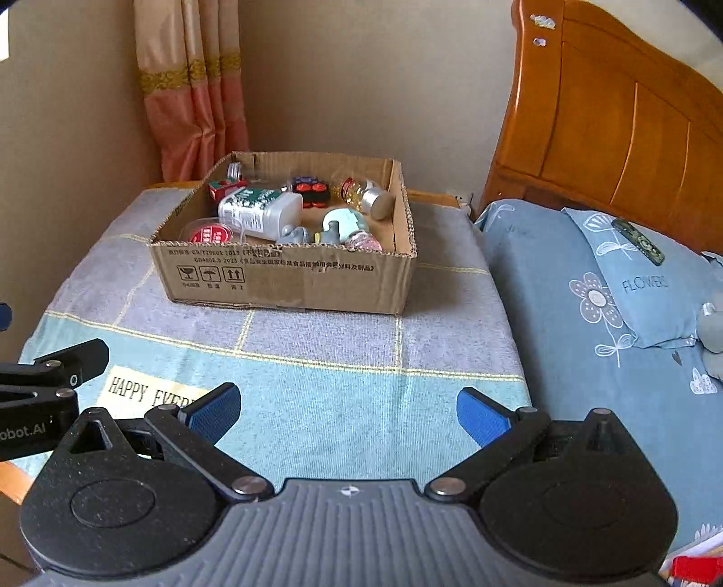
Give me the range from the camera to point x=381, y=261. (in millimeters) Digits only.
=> 286
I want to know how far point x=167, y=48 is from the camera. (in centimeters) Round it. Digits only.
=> 47
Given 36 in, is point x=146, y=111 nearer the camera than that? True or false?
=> True.
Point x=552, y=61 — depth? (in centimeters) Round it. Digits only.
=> 54
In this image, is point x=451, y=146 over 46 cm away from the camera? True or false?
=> True.
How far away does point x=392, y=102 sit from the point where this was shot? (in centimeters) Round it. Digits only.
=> 84
